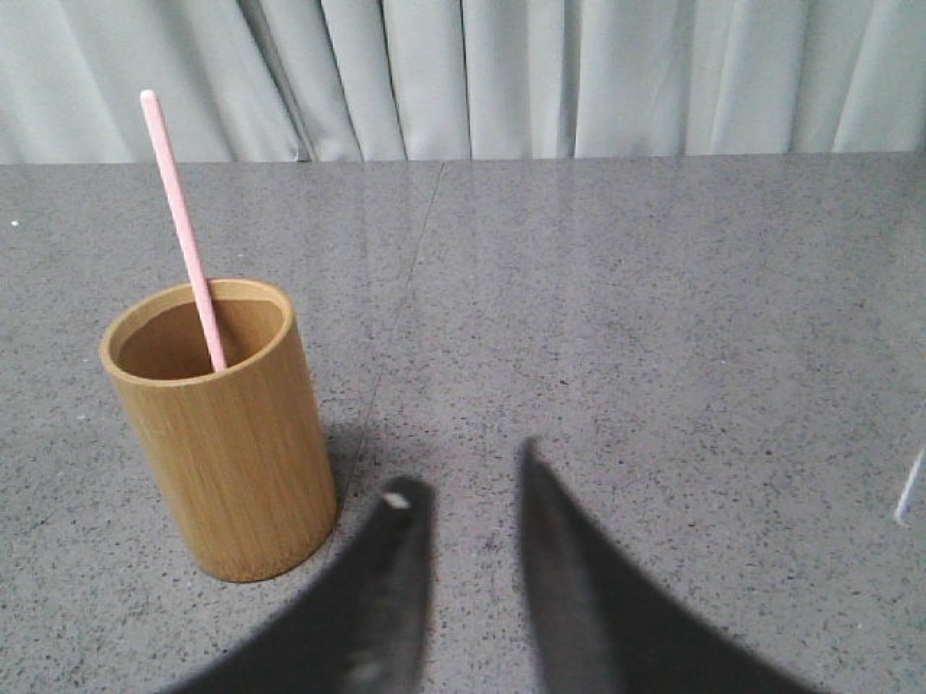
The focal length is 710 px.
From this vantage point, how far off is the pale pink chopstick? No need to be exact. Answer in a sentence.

It's about 32cm away.

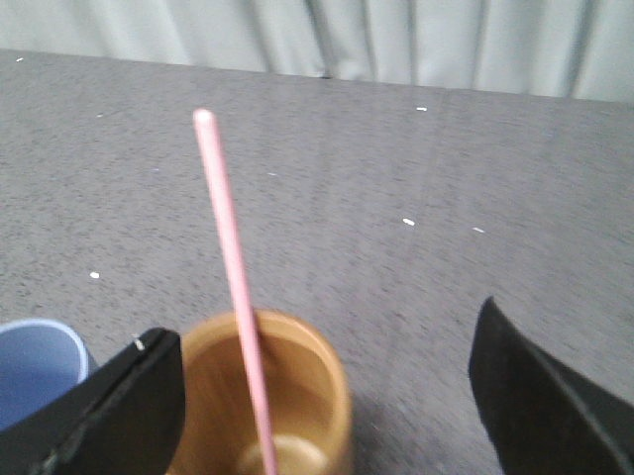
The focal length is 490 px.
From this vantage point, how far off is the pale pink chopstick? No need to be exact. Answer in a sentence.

It's about 19cm away.

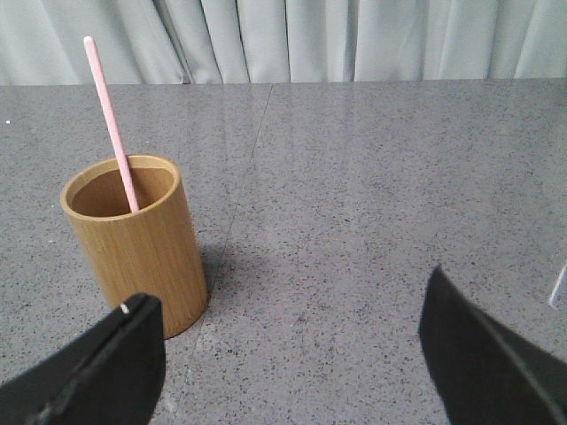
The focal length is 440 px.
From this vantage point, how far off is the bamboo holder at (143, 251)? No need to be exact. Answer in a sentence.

It's about 30cm away.

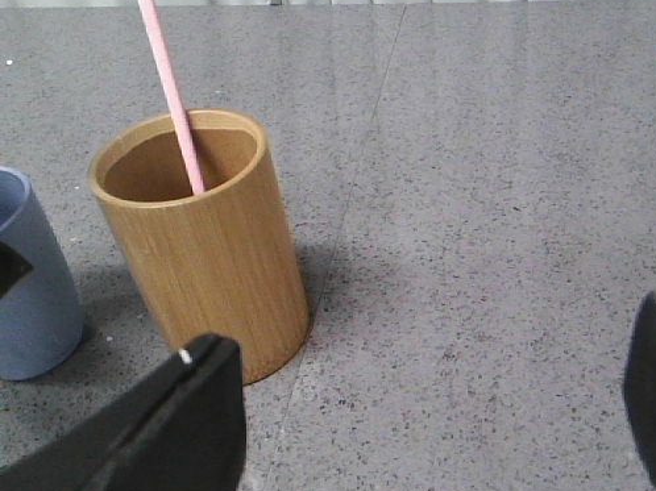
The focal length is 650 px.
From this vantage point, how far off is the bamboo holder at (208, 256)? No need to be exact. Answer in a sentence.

It's about 30cm away.

